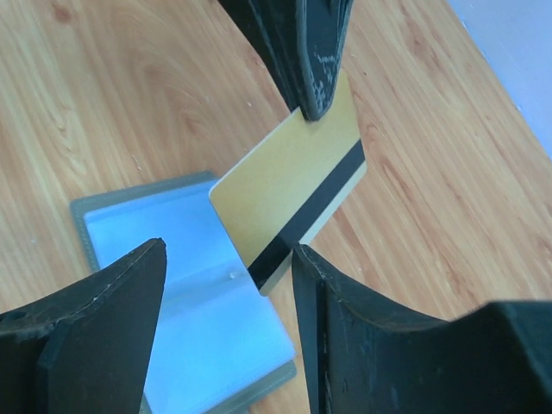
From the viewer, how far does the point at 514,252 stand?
455mm

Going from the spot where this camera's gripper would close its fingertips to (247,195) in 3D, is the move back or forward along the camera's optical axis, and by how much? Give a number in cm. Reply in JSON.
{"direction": "back", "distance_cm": 2.1}

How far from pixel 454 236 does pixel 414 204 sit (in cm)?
5.8

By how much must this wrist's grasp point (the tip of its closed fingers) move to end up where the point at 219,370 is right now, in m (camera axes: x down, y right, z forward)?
(0.079, -0.014, 0.067)

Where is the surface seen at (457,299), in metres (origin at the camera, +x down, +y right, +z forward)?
(0.090, 0.175, 0.376)

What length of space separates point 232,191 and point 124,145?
6.61 inches

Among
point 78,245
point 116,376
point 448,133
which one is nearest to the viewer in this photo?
point 116,376

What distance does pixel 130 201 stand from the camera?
225 mm

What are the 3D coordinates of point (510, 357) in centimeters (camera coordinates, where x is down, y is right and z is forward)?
(1.3, 2.0, 3.3)

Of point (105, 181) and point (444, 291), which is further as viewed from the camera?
point (444, 291)

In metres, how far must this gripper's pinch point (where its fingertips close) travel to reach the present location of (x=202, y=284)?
0.101

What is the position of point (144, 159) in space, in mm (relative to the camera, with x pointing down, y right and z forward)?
(-35, -95, 259)

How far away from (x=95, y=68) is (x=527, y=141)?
1.932ft

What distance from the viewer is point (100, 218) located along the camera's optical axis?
0.693 feet

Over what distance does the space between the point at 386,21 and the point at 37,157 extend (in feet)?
1.505

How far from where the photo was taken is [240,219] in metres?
0.126

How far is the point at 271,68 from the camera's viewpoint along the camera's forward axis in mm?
134

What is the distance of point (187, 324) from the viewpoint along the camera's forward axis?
8.68 inches

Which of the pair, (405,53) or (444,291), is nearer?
(444,291)

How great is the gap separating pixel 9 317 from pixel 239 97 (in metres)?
0.282

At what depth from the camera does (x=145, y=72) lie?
285 millimetres

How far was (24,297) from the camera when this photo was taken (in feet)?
0.636

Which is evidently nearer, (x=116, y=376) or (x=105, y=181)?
(x=116, y=376)

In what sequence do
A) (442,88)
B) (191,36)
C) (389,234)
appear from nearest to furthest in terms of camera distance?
(191,36), (389,234), (442,88)

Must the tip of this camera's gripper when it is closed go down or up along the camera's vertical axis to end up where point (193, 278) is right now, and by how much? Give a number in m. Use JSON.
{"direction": "down", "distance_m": 0.029}

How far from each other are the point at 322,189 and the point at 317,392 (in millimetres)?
85

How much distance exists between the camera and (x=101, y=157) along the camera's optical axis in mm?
243
